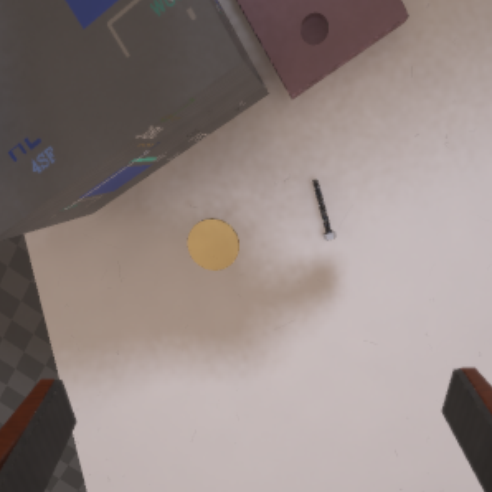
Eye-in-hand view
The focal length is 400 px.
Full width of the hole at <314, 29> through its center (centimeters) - 1.0 centimeters
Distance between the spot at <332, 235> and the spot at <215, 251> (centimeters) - 5.2 centimeters
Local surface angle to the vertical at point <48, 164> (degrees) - 90°
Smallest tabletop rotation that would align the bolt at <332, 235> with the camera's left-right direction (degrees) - 72°
